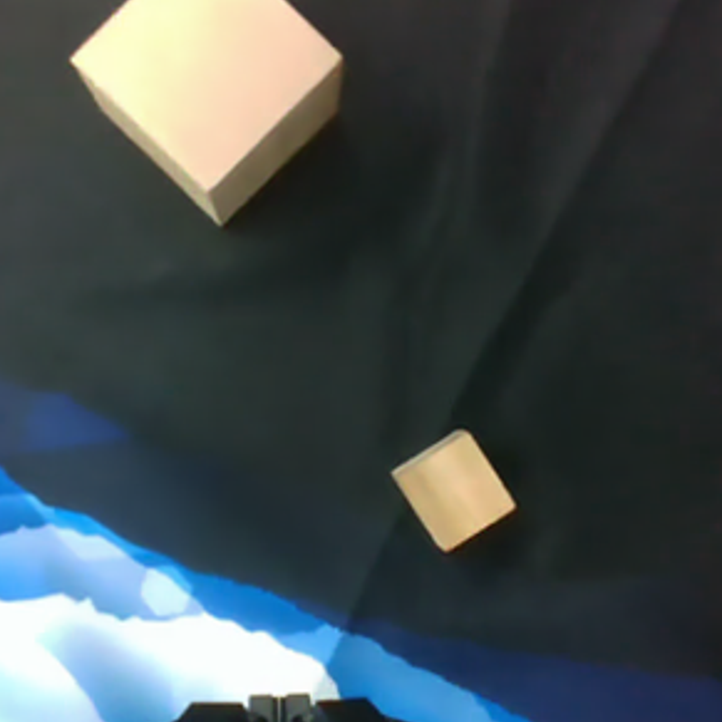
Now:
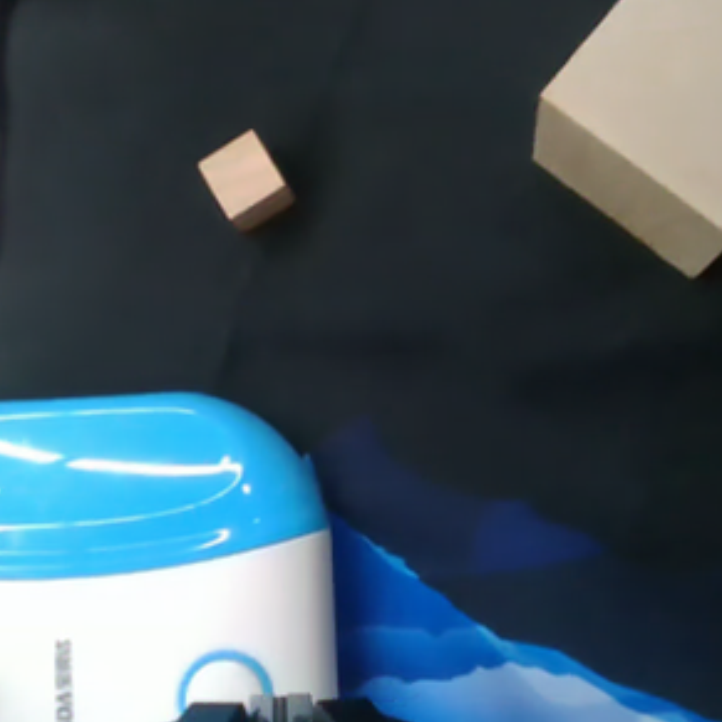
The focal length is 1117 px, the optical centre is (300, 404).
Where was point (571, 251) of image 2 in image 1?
[128, 193]
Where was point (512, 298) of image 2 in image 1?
[77, 227]
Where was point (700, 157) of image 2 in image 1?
[188, 128]
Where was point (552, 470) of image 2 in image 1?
[97, 370]
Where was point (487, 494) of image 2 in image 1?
[43, 387]
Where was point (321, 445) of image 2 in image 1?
out of view
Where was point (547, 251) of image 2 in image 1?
[108, 191]
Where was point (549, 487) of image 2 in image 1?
[94, 384]
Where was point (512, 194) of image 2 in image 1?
[83, 140]
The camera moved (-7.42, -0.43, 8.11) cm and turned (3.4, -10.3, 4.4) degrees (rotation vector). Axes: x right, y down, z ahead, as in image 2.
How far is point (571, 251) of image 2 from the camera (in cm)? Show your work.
Same point in image 1: (128, 193)
Lens distortion: small
Corrected for the turn = (128, 193) rotated by (-3.4, 10.3, -4.4) degrees = (318, 269)
Parallax in x = 318 - 571 = -253 px
Pixels from centre = 318 - 300 = 18 px
Depth = (focal length * move right - pixels from centre * move ahead) / parallax = (1117 * (-7.42) - 18 * 8.11) / (-253) = (-8288.14 - 145.98) / (-253) = -8434.12 / (-253) = 33.3 cm
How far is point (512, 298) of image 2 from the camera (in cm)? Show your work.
Same point in image 1: (77, 227)
Lens distortion: small
Corrected for the turn = (77, 227) rotated by (-3.4, 10.3, -4.4) degrees = (271, 307)
Parallax in x = 271 - 512 = -241 px
Pixels from centre = 271 - 300 = -29 px
Depth = (focal length * move right - pixels from centre * move ahead) / parallax = (1117 * (-7.42) - (-29) * 8.11) / (-241) = (-8288.14 - (-235.19)) / (-241) = -8052.95 / (-241) = 33.4 cm
